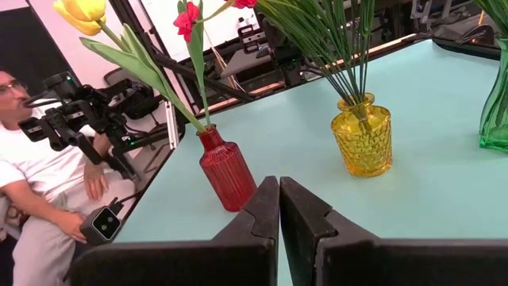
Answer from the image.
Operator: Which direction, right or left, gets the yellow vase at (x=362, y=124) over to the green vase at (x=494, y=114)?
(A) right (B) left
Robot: (A)
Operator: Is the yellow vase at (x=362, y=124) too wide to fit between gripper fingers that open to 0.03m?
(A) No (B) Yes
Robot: (B)
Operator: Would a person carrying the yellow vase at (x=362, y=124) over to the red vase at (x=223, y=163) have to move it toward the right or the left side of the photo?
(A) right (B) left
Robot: (B)
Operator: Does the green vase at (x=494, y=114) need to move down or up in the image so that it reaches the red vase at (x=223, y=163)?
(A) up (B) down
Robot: (B)
